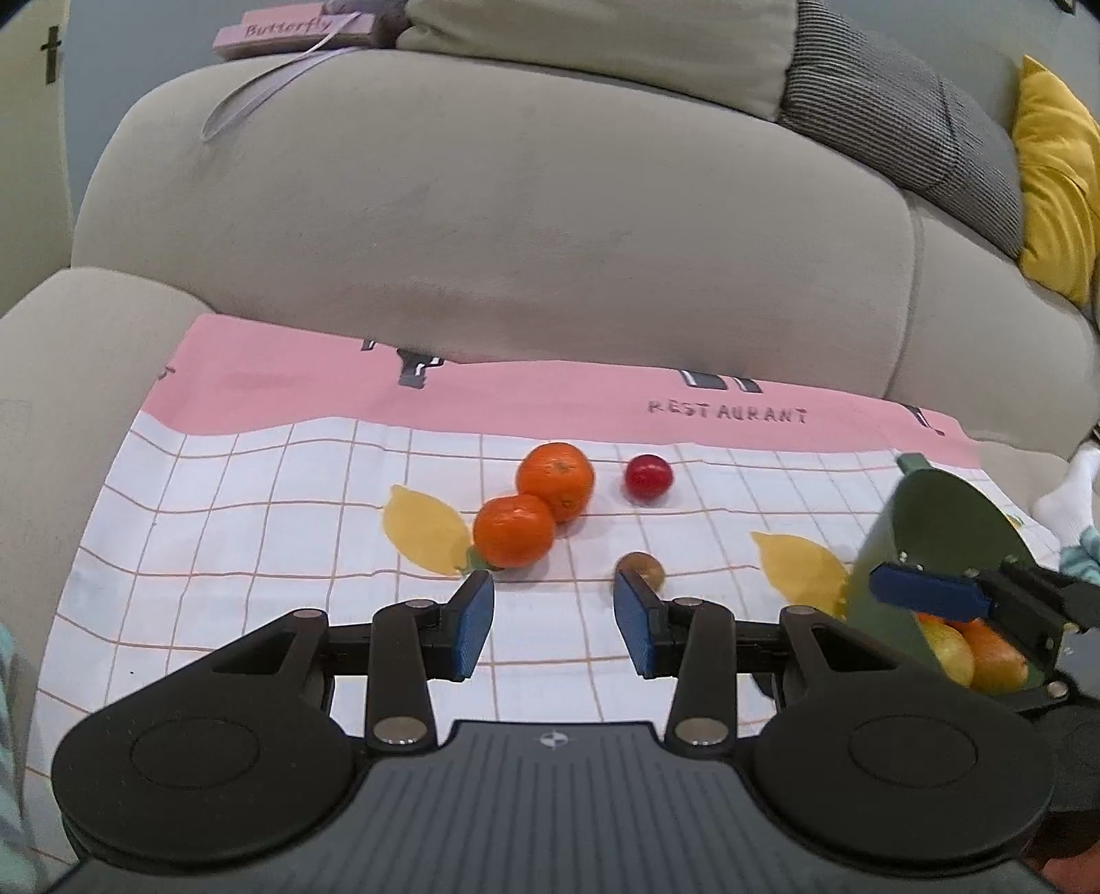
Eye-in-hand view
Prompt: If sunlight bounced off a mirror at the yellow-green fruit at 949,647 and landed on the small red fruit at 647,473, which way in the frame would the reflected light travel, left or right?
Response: left

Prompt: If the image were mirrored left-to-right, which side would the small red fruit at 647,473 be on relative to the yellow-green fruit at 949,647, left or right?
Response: right

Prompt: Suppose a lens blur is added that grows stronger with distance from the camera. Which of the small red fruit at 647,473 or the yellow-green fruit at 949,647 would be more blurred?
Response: the small red fruit

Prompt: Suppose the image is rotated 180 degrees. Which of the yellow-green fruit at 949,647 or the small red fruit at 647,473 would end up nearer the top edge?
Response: the yellow-green fruit

